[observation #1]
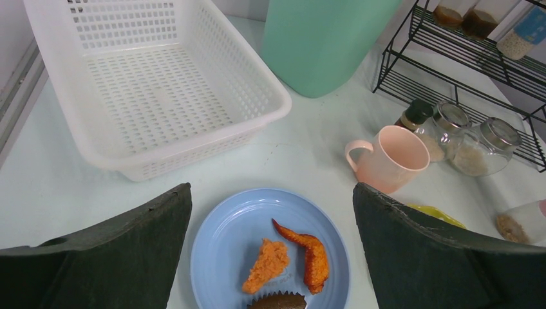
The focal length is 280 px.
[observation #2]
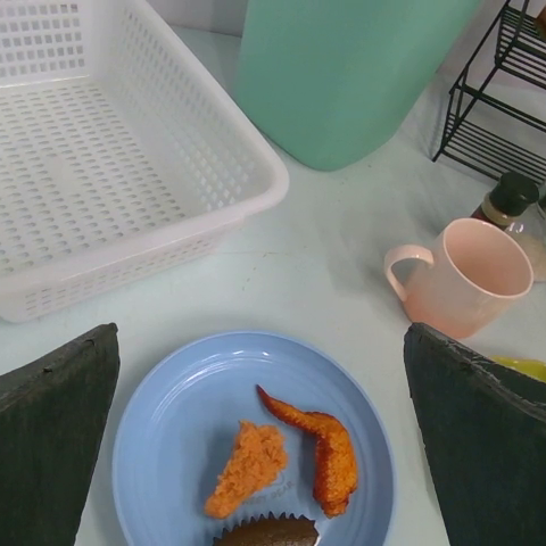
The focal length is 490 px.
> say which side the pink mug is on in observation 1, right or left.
Right.
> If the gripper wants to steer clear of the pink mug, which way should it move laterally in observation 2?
Left.
